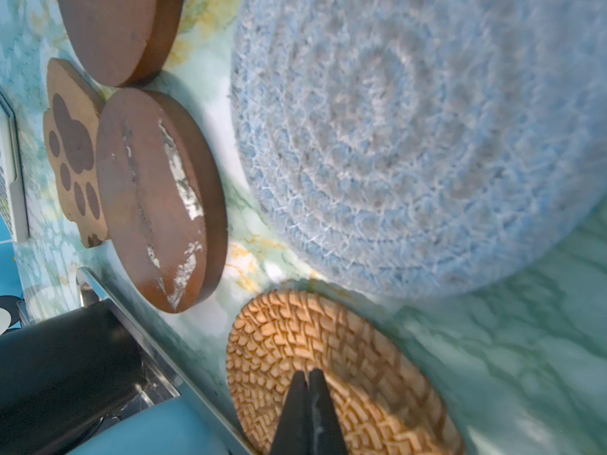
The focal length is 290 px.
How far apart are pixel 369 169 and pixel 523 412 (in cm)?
7.0

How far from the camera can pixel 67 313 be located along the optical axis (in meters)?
0.217

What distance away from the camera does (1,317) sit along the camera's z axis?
591 mm

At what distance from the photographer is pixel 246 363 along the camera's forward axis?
0.439 feet

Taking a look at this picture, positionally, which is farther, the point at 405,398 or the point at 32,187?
the point at 32,187

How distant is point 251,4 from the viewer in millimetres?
88

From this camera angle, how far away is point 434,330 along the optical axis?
0.269ft

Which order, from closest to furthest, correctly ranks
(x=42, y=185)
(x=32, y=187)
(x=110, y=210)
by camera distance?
(x=110, y=210)
(x=42, y=185)
(x=32, y=187)

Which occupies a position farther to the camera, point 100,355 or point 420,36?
point 100,355

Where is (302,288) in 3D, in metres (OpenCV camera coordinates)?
(0.000, 0.022, 0.110)

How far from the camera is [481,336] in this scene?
0.245ft

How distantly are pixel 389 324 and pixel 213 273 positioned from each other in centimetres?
8.1

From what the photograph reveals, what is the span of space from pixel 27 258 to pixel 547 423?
595 millimetres

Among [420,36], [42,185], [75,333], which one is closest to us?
[420,36]

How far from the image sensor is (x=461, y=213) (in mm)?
66

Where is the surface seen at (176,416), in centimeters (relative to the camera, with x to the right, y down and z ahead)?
(-7.2, 10.1, 16.4)

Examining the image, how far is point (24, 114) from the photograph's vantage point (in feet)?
0.930

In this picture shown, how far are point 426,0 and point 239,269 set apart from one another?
4.31 inches

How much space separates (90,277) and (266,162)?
215 mm

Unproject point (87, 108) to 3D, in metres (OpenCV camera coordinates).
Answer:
(-0.133, -0.069, 0.176)

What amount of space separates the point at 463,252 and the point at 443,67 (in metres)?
0.039

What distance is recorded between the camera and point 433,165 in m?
0.067

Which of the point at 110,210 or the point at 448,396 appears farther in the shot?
the point at 110,210
